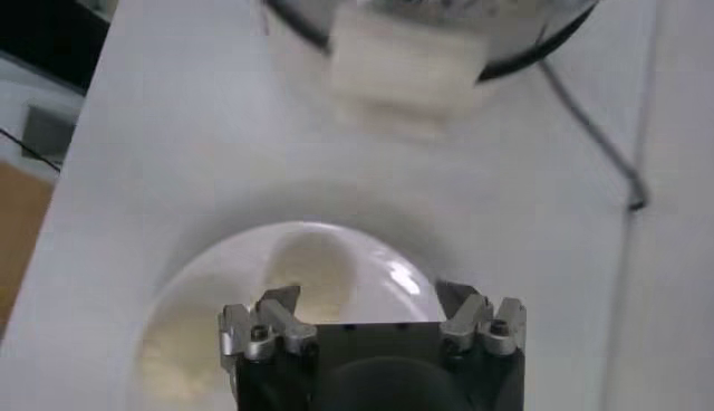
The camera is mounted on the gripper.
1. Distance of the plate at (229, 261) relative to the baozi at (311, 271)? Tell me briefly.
About 0.078 m, straight-line.
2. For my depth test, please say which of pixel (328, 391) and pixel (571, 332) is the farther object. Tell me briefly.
Pixel (571, 332), I'd say.
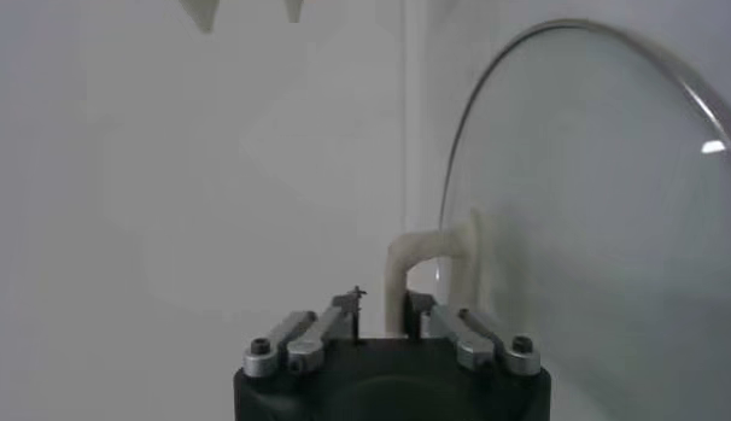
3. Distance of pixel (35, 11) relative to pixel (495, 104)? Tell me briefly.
About 0.595 m, straight-line.
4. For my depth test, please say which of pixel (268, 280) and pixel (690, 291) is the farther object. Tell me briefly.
Pixel (268, 280), I'd say.
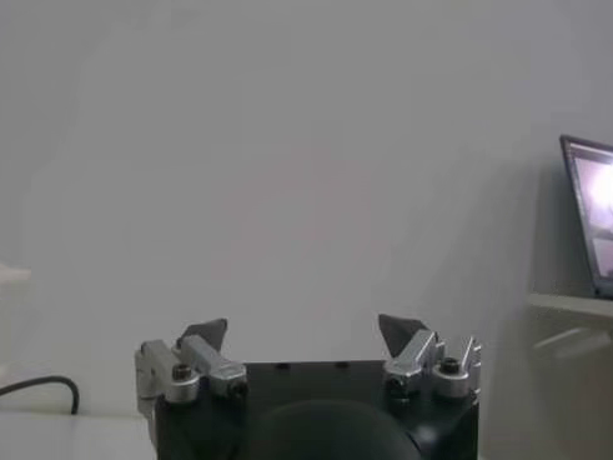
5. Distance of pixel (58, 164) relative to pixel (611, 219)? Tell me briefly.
About 0.789 m, straight-line.
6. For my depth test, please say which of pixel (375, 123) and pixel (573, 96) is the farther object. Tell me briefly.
Pixel (573, 96), I'd say.
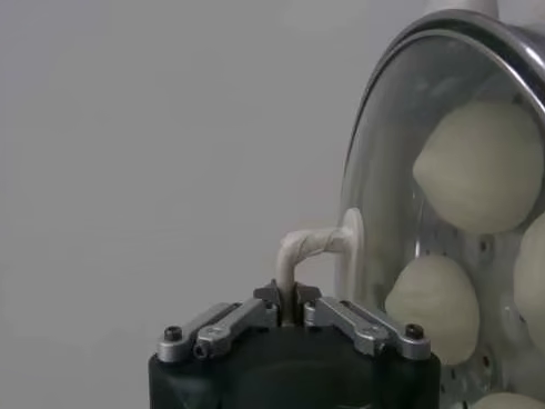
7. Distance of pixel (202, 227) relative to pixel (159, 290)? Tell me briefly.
About 0.104 m, straight-line.
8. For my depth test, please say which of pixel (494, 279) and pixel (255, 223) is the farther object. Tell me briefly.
Pixel (255, 223), I'd say.
